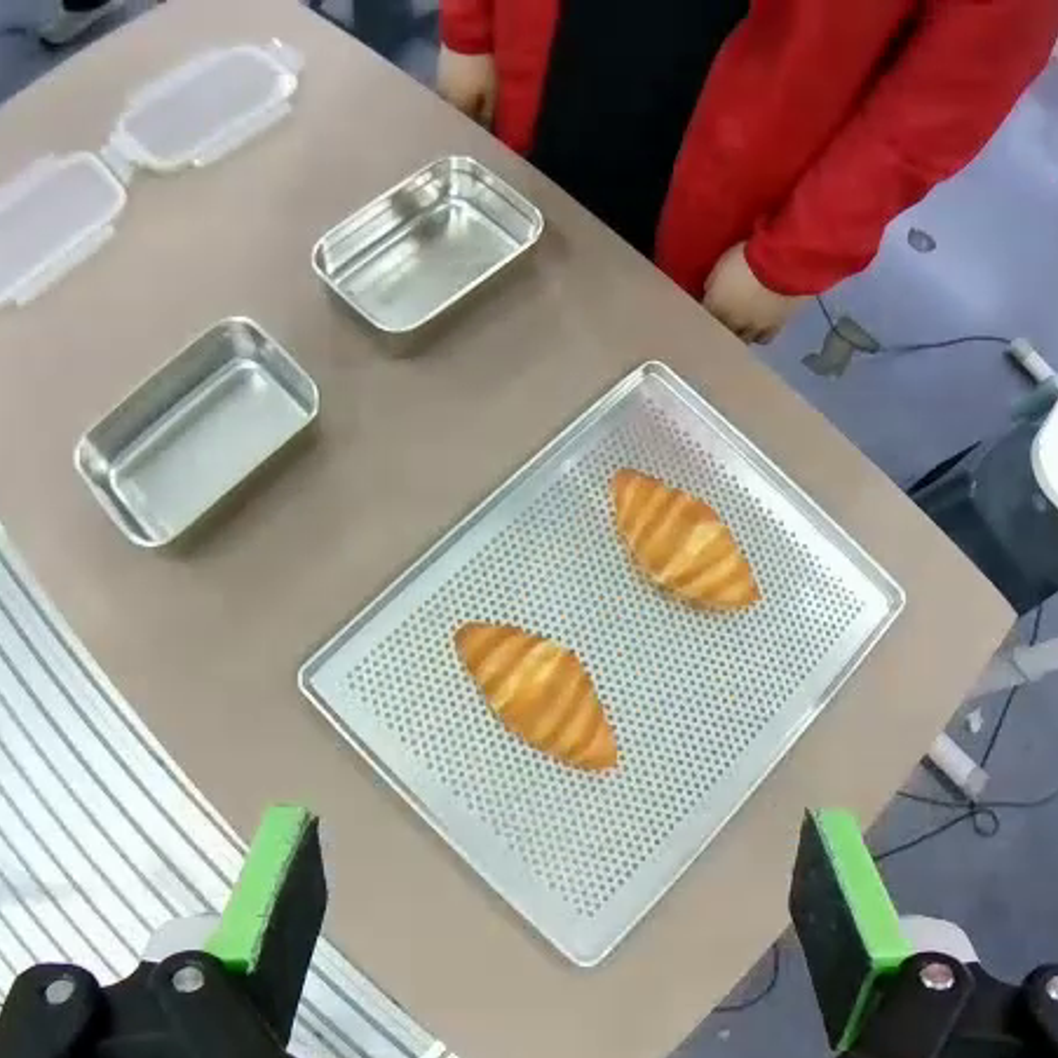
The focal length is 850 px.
[request] Ignoring how they appear in the image, which is smaller: the perforated silver metal baking tray at 709,693 or the bread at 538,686?
[reply] The bread
[request] To reach the perforated silver metal baking tray at 709,693, does the bread need to go left or right, judging by the image?
[reply] Right
[request] I need to know whether the croissant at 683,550 is narrow enough for fingers that open to 3 cm. Is it? Return a boolean.
[reply] False
[request] The perforated silver metal baking tray at 709,693 needs to end up where the croissant at 683,550 is; how far left/right, up/down and forward/back should it go by the camera's axes?
[reply] Left: 2.4 cm, up: 11.1 cm and back: 1.9 cm
